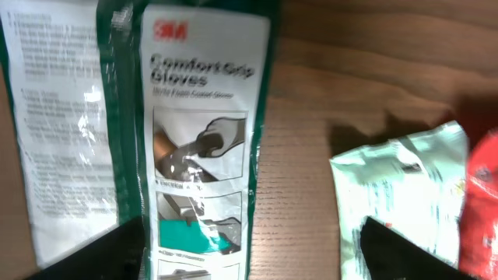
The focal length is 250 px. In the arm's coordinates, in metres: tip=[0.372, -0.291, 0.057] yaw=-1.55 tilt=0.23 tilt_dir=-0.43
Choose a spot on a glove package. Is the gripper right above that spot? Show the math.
Glove package: pixel (185, 57)
Where the gripper would land: (239, 171)
Error right in the picture ≈ -0.030 m
Error up in the picture ≈ 0.067 m
Picture right, in the arm's axes = (cos(yaw), sin(yaw)) = (cos(-1.55), sin(-1.55)) = (0.021, -1.000)
Picture up, in the arm's axes = (-sin(yaw), cos(yaw)) = (1.000, 0.021)
Move = error right × picture right + error up × picture up = -0.030 × (0.021, -1.000) + 0.067 × (1.000, 0.021) = (0.066, 0.031) m
New position = tip + move = (0.372, -0.291) + (0.066, 0.031) = (0.438, -0.260) m
Length of the move = √(0.066² + 0.031²) = 0.073 m
Lined up (within 0.02 m)? 0.073 ≥ 0.02, so no
